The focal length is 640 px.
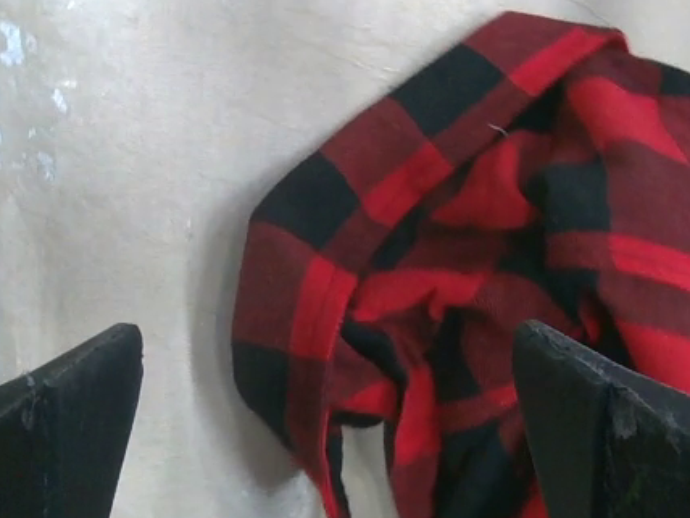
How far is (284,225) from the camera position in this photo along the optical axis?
0.208 meters

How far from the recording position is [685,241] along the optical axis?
0.193 m

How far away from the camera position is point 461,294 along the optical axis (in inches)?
8.06

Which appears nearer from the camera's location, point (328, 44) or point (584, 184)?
point (584, 184)

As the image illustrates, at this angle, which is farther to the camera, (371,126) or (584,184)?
(371,126)

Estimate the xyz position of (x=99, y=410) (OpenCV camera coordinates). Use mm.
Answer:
(-47, 29, 120)

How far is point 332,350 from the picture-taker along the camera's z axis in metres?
0.185

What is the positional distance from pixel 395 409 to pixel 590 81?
5.44 inches

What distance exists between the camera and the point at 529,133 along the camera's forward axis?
235mm

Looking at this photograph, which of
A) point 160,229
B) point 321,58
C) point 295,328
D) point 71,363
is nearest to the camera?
point 71,363

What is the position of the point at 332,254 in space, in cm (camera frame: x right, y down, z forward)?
(-0.4, -0.2, 21.5)

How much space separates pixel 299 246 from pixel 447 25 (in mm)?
125

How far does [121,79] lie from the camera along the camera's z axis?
20.5cm

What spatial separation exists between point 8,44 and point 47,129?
0.089ft

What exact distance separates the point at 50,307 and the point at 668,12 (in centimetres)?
32.4

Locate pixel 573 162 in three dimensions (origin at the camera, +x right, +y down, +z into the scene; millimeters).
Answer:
(74, -32, 208)

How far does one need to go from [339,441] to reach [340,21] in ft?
0.519

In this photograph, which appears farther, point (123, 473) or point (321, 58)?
point (321, 58)

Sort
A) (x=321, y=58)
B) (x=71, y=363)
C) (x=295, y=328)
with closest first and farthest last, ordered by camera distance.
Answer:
1. (x=71, y=363)
2. (x=295, y=328)
3. (x=321, y=58)

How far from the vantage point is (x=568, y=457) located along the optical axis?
0.115 metres

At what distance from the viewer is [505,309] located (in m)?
0.200

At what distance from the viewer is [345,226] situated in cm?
22.7

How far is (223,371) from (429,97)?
0.129m
